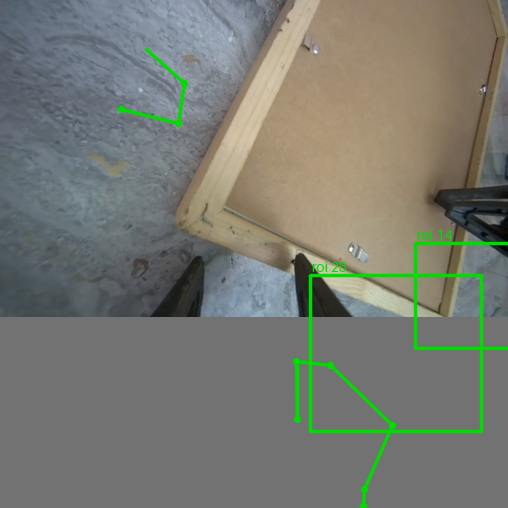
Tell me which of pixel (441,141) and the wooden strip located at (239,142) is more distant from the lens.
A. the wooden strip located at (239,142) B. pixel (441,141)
B.
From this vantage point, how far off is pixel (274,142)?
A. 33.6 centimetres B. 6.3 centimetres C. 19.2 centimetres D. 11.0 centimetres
D.
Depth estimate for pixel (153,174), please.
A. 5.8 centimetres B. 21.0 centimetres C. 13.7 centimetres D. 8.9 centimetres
D.
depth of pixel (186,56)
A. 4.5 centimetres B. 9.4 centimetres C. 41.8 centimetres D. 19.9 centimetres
B.
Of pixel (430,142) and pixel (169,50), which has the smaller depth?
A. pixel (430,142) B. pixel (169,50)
B.
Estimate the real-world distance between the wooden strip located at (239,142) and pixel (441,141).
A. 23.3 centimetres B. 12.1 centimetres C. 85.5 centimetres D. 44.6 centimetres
A.
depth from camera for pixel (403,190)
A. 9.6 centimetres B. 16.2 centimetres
B.
